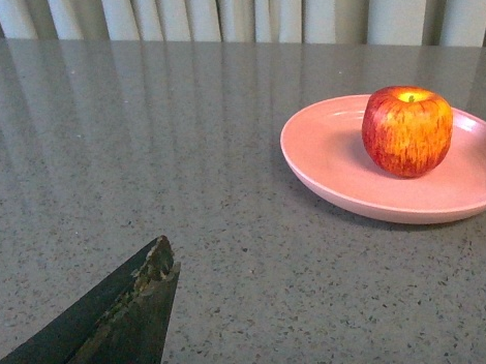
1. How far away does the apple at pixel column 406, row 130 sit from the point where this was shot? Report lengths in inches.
Roughly 11.9 in from the viewpoint.
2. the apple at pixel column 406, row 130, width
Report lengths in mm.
The apple at pixel column 406, row 130: about 69 mm.
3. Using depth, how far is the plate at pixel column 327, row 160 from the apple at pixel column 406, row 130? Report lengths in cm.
approx 8.2 cm
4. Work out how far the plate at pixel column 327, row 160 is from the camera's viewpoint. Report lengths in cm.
It's about 35.9 cm away.
